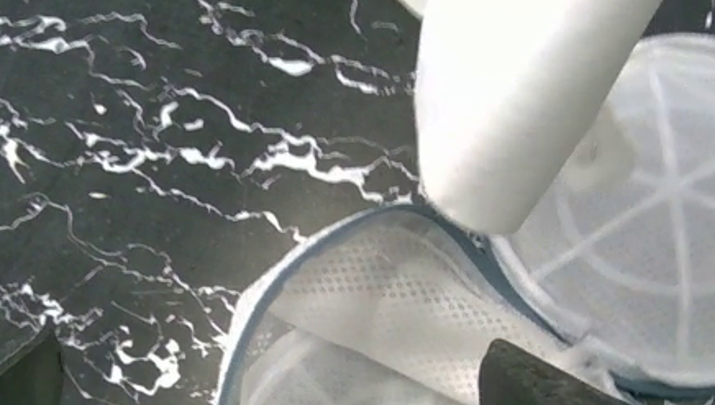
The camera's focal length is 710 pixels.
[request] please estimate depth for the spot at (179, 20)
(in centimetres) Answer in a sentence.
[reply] The spot at (179, 20) has a depth from the camera of 43.7 centimeters.
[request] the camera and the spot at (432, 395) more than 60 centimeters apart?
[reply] No.
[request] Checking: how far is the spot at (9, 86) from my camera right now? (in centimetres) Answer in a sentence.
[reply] In this image, the depth of the spot at (9, 86) is roughly 44.8 centimeters.
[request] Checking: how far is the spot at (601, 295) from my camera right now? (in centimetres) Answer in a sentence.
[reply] Measured from the camera, the spot at (601, 295) is 30.4 centimeters away.
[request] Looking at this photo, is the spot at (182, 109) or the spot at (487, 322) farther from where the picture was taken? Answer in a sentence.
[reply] Of the spot at (182, 109) and the spot at (487, 322), the one sitting further away is the spot at (182, 109).
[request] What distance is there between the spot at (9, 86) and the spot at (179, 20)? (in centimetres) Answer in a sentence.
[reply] A string stretched from the spot at (9, 86) to the spot at (179, 20) would measure 12.3 centimeters.
